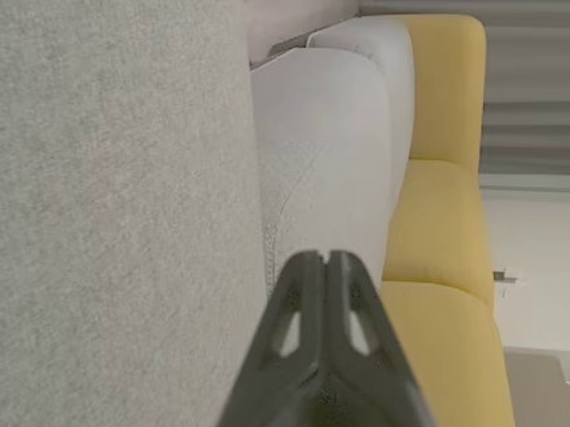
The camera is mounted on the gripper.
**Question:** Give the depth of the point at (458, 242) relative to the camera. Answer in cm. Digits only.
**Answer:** 196.4

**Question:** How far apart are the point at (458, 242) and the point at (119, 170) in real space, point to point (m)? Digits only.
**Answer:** 1.837

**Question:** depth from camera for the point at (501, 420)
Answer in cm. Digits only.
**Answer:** 123.6

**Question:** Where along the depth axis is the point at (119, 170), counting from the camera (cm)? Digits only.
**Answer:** 22.6

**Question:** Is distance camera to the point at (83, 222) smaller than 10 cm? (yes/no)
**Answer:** no

